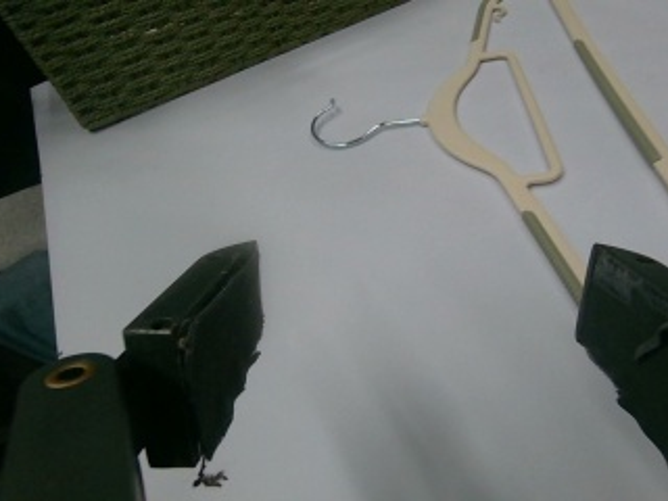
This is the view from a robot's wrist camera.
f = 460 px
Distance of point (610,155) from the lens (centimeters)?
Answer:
Approximately 24.2 centimeters
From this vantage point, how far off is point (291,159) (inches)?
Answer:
Approximately 12.3 inches
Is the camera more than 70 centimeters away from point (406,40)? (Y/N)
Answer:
N
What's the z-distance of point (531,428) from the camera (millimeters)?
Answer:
Approximately 163 millimeters
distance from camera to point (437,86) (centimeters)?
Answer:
Approximately 33.0 centimeters
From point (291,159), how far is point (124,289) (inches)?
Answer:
Approximately 5.1 inches
